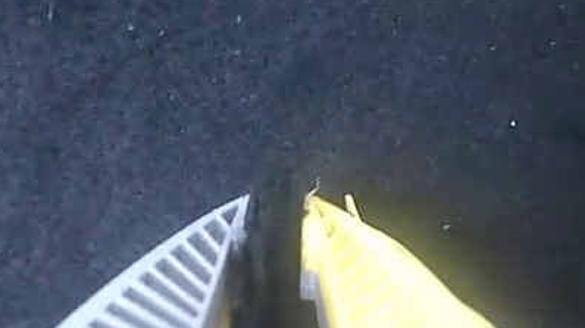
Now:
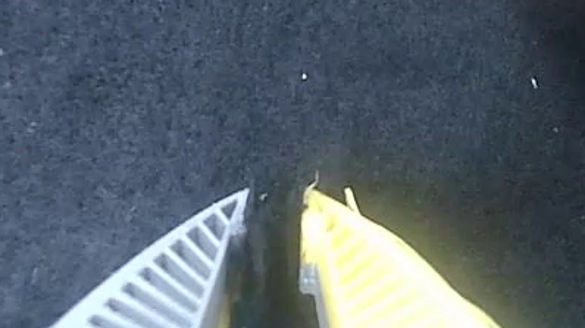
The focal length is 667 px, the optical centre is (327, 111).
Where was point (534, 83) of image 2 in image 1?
out of view
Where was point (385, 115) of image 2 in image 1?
[579, 181]
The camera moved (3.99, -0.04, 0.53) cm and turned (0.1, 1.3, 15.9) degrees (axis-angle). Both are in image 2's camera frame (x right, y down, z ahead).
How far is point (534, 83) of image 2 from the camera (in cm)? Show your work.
In image 1: out of view, so can't triangulate
Depth ~ 13.9 cm
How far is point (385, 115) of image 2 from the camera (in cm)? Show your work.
In image 1: (579, 181)
Lens distortion: small
Corrected for the turn = (579, 181) rotated by (-0.1, -1.3, -15.9) degrees = (572, 113)
Parallax in x = 572 - 385 = 187 px
Pixels from centre = 572 - 327 = 245 px
Depth = (focal length * move right - pixels from centre * move ahead) / parallax = (667 * 3.99 - 245 * 0.53) / 187 = (2661.33 - 129.85) / 187 = 2531.48 / 187 = 13.5 cm
